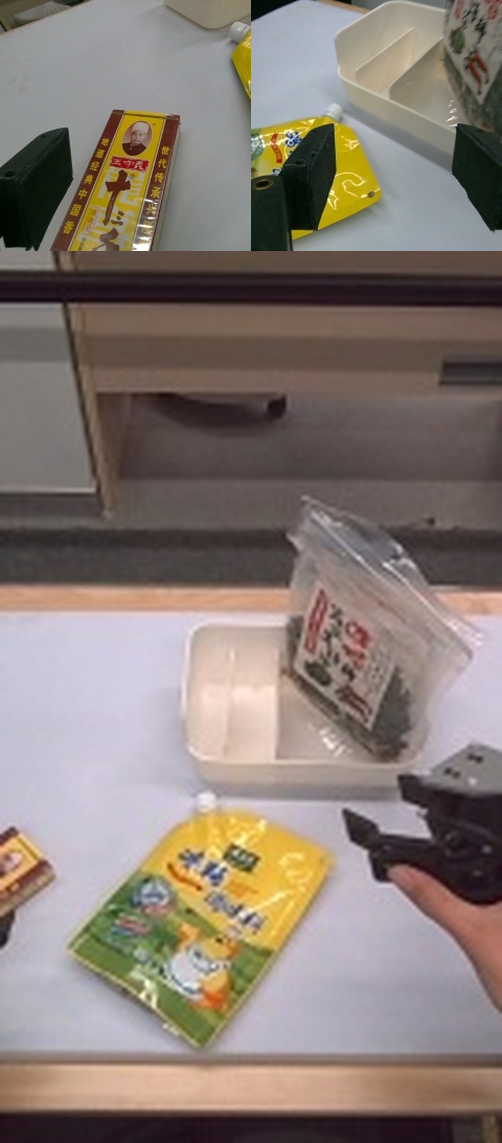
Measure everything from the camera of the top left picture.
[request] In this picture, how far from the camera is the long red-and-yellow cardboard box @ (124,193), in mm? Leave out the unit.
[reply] 148
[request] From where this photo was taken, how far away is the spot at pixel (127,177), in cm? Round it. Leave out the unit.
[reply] 15
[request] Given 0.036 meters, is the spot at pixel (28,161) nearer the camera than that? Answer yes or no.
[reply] no
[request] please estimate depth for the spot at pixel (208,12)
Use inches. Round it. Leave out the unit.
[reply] 11
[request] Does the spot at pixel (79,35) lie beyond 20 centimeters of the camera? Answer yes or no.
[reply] yes
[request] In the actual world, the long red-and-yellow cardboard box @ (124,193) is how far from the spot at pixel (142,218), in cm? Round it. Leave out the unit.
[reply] 2
